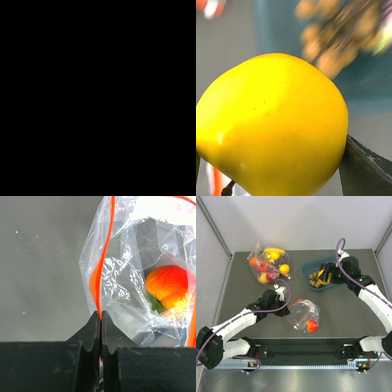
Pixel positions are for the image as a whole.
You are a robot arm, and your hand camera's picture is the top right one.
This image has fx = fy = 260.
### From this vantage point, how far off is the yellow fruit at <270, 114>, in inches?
4.2 in

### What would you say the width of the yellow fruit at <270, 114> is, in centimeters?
7.1 cm

